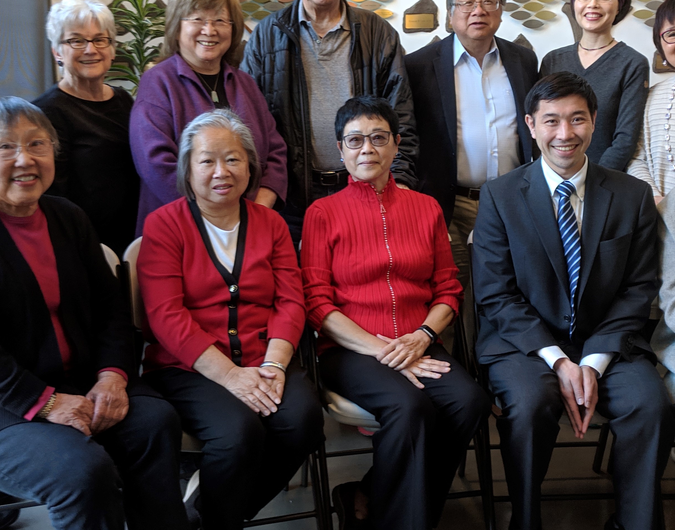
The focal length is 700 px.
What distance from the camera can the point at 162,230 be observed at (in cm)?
214

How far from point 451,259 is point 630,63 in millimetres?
1059

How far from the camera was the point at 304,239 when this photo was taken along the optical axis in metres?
2.35

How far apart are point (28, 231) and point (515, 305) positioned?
4.75ft

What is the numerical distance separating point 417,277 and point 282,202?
2.08ft

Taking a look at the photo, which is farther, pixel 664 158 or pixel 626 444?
pixel 664 158

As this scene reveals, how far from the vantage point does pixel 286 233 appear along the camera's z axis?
2299mm

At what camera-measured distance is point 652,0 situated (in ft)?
13.1

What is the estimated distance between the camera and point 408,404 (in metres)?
2.02

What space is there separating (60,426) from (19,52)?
244 cm

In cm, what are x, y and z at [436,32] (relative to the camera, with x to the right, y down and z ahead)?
(60, -139, 410)

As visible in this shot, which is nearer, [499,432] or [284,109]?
[499,432]

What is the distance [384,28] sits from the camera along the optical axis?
2.73m

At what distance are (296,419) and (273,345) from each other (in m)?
0.25

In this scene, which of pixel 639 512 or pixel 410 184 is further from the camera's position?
pixel 410 184

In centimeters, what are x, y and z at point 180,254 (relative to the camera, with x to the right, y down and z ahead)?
(-48, -3, 215)

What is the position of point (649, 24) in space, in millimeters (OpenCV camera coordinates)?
(1878, -1449, 4059)

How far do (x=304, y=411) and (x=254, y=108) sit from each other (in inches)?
44.4

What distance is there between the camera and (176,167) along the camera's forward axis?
7.66ft

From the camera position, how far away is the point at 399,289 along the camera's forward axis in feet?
7.48

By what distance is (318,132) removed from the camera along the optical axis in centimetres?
270
